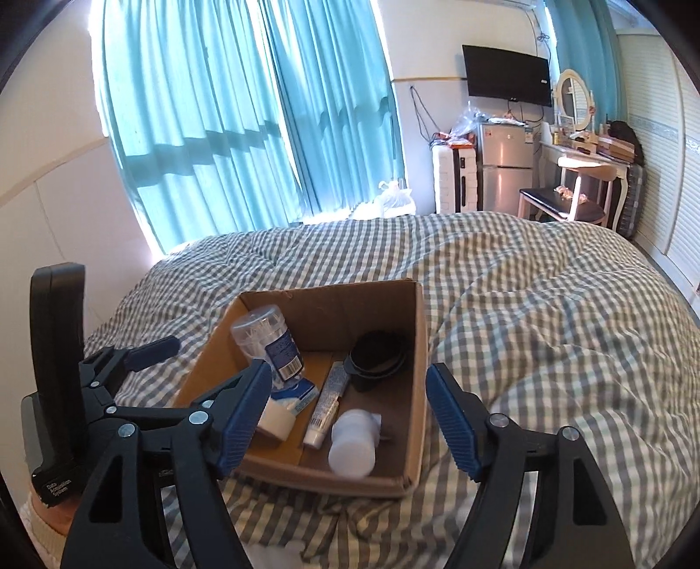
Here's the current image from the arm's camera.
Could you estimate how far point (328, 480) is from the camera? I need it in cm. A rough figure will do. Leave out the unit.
14
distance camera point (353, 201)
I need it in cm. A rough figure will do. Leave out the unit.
235
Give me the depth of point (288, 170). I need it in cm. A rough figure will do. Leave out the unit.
205
